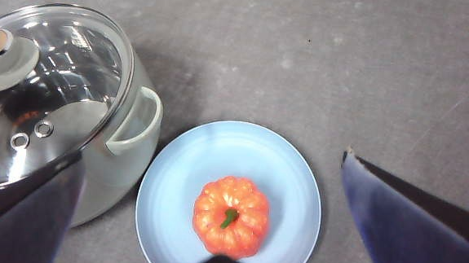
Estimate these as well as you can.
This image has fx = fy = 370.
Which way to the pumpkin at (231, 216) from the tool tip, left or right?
right
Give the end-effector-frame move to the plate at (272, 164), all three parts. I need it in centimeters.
7.0 to the right, then 16.8 down, then 25.8 forward
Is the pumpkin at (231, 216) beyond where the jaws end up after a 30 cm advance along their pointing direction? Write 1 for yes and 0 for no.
0
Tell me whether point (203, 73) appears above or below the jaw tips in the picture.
above
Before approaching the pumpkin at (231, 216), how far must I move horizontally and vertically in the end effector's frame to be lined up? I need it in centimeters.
1.6 to the right, then 16.7 down
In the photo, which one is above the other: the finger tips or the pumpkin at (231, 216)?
the finger tips
